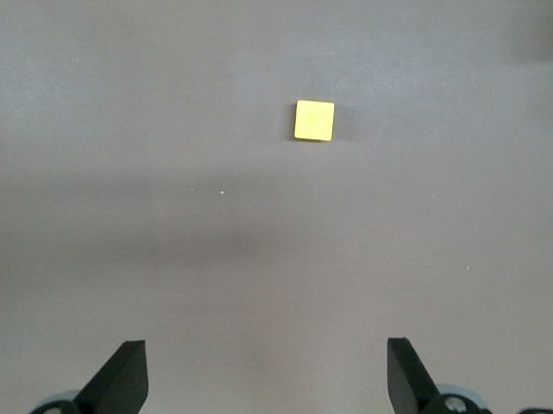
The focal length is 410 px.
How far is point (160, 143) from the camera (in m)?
0.596
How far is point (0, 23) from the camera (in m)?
0.566
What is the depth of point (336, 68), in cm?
57.2
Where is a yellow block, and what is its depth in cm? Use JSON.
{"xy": [314, 123], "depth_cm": 55.9}
